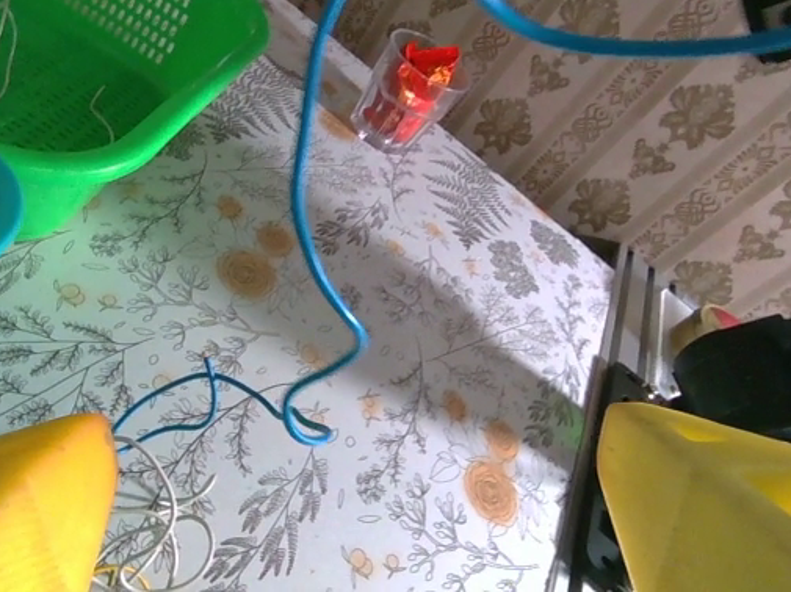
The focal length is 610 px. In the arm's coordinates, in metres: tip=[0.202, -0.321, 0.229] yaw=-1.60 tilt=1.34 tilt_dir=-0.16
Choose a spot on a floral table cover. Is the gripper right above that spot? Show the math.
Floral table cover: pixel (436, 489)
Where the gripper would land: below the image
Gap right in the image ≈ 0.166 m
Gap up in the image ≈ 0.116 m
Image right, in the arm's axes = (cos(yaw), sin(yaw)) = (cos(-1.60), sin(-1.60)) = (-0.029, -1.000)
Image up, in the arm's axes = (-sin(yaw), cos(yaw)) = (1.000, -0.029)
Move = gap right · image right + gap up · image up = 0.166 · (-0.029, -1.000) + 0.116 · (1.000, -0.029) = (0.111, -0.169) m
New position = tip + move = (0.202, -0.321) + (0.111, -0.169) = (0.313, -0.490) m
Distance to move = √(0.111² + (-0.169)²) = 0.202 m
Lined up (within 0.02 m)? 0.202 ≥ 0.02, so no
